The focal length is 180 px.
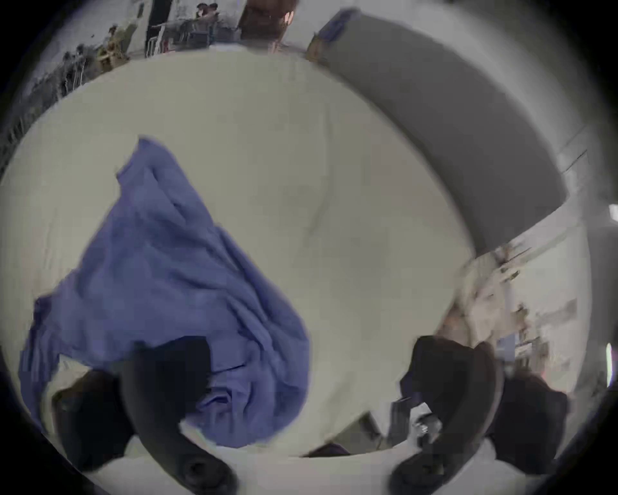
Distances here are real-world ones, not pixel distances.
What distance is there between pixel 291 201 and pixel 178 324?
0.731ft

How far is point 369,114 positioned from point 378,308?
84.5 cm

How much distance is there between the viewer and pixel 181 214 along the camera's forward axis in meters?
0.186

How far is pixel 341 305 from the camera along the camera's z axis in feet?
0.795

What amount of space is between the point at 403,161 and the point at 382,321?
584 millimetres

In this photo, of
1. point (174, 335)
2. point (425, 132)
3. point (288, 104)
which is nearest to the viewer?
point (174, 335)

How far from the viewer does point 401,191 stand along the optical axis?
1.503ft

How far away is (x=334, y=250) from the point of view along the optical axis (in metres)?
0.271

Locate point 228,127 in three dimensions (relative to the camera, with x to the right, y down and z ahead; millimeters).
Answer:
(-152, -225, 274)

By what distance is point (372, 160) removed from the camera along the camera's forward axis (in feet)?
1.473

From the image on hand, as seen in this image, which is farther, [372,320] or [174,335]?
[372,320]

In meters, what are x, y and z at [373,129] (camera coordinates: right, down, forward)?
(0.249, -0.461, 0.587)

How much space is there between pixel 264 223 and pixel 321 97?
23.86 inches

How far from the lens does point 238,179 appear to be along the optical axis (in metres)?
0.242

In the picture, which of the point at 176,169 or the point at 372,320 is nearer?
the point at 176,169

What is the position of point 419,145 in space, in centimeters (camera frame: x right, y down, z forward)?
(46.0, -42.8, 60.1)

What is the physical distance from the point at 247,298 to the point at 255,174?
0.596ft

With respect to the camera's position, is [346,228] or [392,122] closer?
[346,228]

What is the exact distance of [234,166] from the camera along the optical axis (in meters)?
0.248

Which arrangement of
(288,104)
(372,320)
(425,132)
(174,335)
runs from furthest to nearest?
(425,132)
(288,104)
(372,320)
(174,335)

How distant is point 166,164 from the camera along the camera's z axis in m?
0.195

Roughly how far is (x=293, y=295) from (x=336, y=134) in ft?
1.391

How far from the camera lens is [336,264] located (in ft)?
0.864
